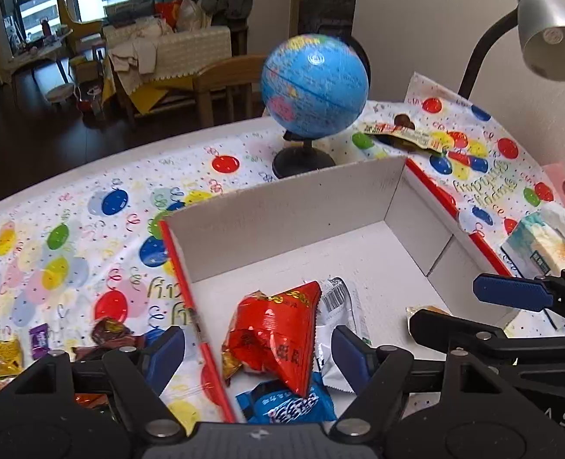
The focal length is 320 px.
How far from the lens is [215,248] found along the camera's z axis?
12.97 inches

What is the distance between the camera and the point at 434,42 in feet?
2.479

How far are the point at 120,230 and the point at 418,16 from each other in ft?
3.164

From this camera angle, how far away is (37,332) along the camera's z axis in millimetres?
284

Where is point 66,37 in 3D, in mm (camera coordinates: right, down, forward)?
(-2423, -2309, 2664)

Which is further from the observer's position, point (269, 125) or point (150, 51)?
point (150, 51)

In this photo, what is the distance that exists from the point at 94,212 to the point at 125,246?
93 mm

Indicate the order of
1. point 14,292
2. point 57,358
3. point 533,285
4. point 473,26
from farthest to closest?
1. point 473,26
2. point 14,292
3. point 533,285
4. point 57,358

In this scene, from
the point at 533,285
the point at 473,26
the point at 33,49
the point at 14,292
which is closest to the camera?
the point at 533,285

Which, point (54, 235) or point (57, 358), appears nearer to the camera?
point (57, 358)

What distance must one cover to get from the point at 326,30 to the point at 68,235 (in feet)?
11.073

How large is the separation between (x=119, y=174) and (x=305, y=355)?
0.406 meters

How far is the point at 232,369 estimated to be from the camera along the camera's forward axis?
26.7 cm

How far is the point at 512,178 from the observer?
50.2 cm

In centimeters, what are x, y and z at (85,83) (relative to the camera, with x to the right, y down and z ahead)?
(-170.4, -134.3, 228.4)

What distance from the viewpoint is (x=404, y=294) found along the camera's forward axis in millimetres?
362

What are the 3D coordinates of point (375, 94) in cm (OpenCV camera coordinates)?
(34.1, -49.1, 107.9)

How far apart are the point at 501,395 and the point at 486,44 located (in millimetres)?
647

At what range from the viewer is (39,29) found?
2.807m

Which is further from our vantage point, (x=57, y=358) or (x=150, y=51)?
(x=150, y=51)

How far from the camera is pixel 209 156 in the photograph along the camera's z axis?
0.512 metres

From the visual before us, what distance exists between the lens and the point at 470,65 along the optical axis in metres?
0.506

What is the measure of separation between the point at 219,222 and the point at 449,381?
0.263 metres
